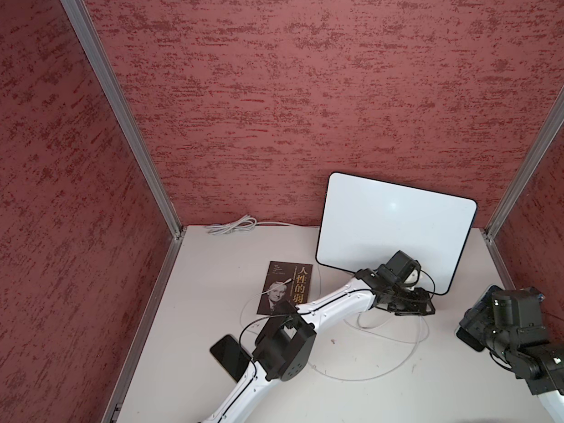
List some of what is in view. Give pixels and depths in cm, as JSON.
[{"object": "bundled white cable", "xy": [244, 223], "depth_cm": 122.4}]
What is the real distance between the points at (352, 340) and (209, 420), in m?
0.449
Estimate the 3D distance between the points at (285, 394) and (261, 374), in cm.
26.9
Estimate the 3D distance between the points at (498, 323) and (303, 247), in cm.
76.0
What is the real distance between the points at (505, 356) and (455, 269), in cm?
43.6
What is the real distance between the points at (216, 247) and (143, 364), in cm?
45.0
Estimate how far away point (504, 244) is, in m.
1.210
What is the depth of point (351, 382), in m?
0.876
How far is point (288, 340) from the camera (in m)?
0.623
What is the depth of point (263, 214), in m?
1.226
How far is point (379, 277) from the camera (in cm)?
75.3
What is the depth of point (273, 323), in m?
0.610
